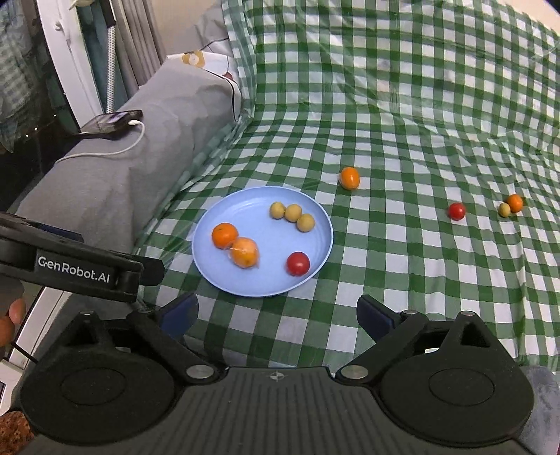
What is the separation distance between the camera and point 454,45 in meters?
0.415

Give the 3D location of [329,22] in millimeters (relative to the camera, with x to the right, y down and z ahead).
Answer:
(129, -540, 496)

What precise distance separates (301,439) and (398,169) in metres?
0.510

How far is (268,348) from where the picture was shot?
0.945 feet

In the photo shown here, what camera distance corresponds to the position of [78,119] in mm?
815

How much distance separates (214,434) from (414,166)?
540mm

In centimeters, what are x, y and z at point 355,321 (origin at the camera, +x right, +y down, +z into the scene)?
(9.2, 10.4, 29.4)

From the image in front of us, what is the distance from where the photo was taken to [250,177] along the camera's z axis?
46.3cm

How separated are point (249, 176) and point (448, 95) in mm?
555

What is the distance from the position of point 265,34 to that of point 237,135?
0.306 m

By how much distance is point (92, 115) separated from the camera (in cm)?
84.9

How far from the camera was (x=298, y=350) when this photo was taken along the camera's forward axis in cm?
28.2

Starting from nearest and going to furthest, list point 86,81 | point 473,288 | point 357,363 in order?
point 357,363 < point 473,288 < point 86,81

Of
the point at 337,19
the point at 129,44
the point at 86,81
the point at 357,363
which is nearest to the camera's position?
the point at 357,363

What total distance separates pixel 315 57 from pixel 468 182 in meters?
0.473

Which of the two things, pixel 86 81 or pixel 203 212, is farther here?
pixel 86 81

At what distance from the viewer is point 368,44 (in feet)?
1.647

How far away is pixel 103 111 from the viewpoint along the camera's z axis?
0.796 metres

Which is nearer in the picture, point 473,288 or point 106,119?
point 473,288

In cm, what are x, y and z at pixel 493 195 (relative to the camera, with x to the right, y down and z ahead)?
(43.4, -7.9, 39.5)

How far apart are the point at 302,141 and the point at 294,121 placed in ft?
0.339

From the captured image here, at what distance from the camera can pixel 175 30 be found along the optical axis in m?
0.766
